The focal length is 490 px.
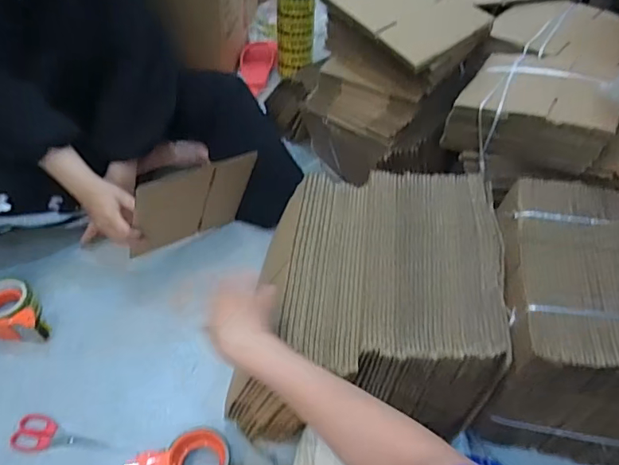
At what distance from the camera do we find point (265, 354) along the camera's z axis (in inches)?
18.80

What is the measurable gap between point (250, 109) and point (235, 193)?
25.8 centimetres

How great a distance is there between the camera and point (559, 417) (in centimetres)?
64.9

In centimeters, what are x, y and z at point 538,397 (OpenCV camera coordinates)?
(30.3, 22.0, 63.3)

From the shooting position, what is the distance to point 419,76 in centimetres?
88.2

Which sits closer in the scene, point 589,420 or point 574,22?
point 589,420

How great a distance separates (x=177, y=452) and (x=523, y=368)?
0.48 metres

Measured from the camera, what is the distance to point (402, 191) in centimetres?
77.3

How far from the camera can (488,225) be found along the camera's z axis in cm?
72.8

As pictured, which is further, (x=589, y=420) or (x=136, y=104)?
(x=136, y=104)

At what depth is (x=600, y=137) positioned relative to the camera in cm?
77.3

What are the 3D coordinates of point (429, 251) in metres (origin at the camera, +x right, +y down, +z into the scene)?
(0.168, 0.029, 0.690)

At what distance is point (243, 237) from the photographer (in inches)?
40.46

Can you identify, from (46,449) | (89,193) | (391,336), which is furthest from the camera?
(89,193)

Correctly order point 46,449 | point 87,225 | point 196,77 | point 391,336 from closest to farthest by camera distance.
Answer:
point 391,336 < point 46,449 < point 87,225 < point 196,77

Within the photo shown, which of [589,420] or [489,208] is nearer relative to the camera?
[589,420]

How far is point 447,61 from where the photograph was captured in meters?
0.90

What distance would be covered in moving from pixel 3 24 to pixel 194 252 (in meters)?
0.51

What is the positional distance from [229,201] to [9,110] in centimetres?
42.5

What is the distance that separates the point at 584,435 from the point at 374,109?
649 mm

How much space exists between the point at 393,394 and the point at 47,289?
707mm

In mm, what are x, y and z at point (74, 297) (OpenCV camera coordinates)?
(-455, 127, 924)

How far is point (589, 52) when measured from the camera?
928 millimetres
